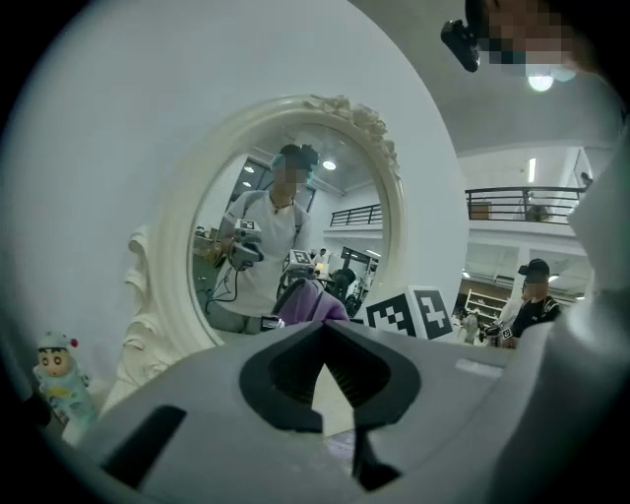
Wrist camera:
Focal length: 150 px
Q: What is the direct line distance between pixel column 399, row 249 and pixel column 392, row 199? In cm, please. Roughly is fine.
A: 14 centimetres
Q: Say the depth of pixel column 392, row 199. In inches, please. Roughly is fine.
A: 15 inches
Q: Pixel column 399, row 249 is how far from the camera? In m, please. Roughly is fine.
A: 0.39 metres
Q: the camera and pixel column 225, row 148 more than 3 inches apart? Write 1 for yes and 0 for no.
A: 1
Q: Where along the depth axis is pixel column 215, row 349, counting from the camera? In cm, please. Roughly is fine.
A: 6 centimetres
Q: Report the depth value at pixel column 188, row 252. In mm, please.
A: 186 millimetres
